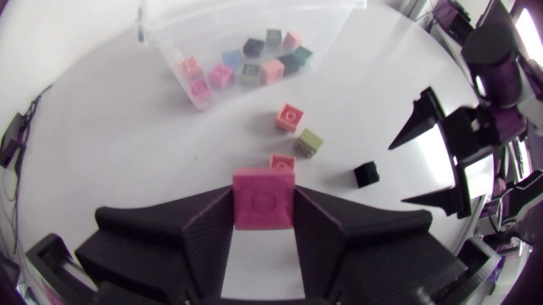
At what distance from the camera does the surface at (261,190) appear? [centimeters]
9.6 centimetres or so.
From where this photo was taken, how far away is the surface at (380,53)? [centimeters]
39.5 centimetres or so.
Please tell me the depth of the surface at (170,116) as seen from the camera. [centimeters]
Around 28.4 centimetres.
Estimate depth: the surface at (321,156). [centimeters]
Somewhere near 27.2 centimetres.
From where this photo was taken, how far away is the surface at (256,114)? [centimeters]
The depth is 29.3 centimetres.
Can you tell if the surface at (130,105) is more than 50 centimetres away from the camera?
no
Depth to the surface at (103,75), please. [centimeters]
Roughly 31.9 centimetres.
